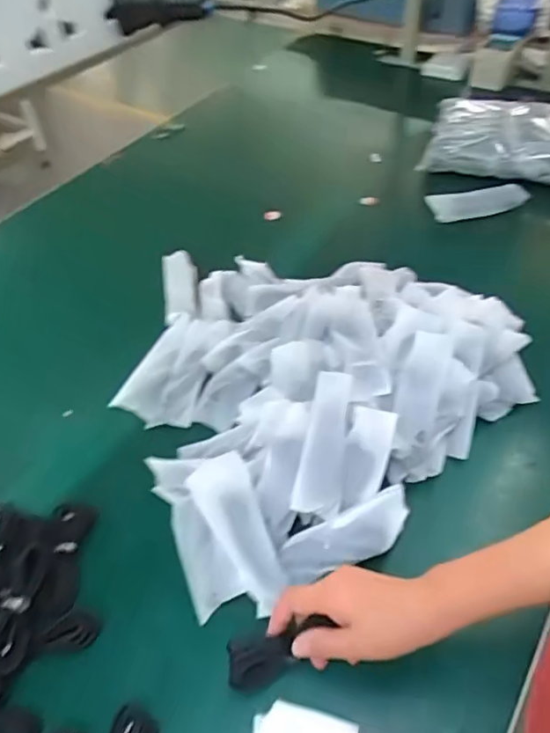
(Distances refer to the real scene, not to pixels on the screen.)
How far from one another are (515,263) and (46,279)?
0.85m

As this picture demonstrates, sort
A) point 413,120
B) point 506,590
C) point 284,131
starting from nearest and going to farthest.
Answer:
1. point 506,590
2. point 413,120
3. point 284,131

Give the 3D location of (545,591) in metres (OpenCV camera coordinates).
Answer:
(0.189, 0.158, 0.400)

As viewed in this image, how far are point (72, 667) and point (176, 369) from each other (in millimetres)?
349

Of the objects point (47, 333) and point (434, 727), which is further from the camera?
point (47, 333)

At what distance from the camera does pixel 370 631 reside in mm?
430

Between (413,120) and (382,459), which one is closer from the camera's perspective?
(382,459)

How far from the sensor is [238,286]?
82.1 centimetres

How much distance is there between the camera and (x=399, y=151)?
4.095ft

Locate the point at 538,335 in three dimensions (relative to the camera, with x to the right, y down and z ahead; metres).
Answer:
(0.547, -0.065, 1.174)

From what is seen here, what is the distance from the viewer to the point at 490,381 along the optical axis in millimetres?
656

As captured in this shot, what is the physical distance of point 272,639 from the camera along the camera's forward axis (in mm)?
474

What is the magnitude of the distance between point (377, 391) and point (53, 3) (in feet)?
1.54

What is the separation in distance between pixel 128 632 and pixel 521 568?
0.35 meters

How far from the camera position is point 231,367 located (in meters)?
0.70

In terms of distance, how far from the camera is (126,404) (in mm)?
699

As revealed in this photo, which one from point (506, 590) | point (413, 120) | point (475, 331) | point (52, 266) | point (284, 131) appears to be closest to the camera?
point (506, 590)

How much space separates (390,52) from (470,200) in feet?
2.49

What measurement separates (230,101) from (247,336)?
0.80 m

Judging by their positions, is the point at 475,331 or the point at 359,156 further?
the point at 359,156

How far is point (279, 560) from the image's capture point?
528 mm

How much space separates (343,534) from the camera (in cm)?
53.7

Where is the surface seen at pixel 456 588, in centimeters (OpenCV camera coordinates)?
(13.6, 16.6, 42.6)
